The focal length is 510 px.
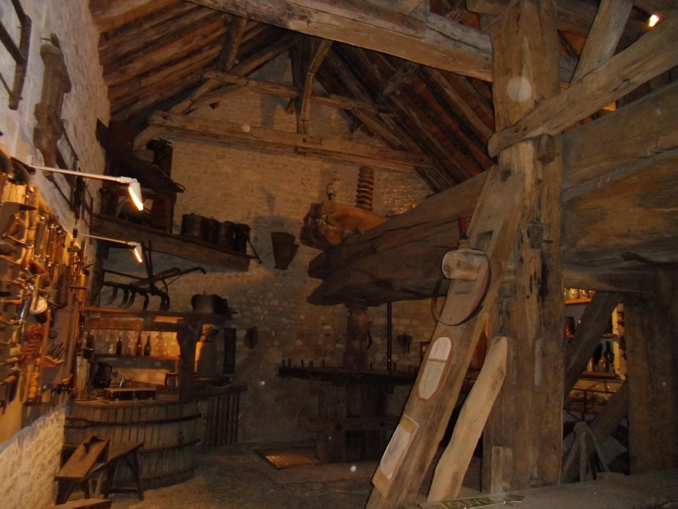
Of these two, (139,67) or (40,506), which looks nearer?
(40,506)

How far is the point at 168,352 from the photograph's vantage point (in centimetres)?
748

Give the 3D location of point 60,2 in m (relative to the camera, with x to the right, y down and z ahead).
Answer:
(-2.02, -1.82, 3.67)

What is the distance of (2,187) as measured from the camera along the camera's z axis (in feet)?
7.36

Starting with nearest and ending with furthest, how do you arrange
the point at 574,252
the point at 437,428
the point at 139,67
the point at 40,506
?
the point at 437,428 → the point at 574,252 → the point at 40,506 → the point at 139,67

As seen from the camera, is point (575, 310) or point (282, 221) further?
point (282, 221)

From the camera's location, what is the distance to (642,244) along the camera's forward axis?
2680 mm

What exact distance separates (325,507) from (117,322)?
322 centimetres

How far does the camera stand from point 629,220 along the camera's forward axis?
2.61m

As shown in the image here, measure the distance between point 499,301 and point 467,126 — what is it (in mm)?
5604

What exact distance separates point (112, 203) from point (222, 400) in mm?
3398

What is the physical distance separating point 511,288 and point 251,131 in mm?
6695

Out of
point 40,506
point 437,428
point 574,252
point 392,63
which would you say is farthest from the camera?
point 392,63

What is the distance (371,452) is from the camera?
6.75m

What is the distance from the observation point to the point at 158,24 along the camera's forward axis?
5.68 m

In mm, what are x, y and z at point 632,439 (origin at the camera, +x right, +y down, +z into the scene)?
(2127, 1339, 3664)

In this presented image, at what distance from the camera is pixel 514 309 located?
270 cm

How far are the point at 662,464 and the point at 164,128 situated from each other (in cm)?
747

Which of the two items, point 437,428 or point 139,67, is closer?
point 437,428

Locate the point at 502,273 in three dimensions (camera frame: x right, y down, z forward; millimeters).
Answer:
(855, 101, 2635)

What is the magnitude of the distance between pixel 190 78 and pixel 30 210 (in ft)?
18.5

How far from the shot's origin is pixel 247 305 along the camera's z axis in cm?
830

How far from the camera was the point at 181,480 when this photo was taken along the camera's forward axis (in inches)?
215
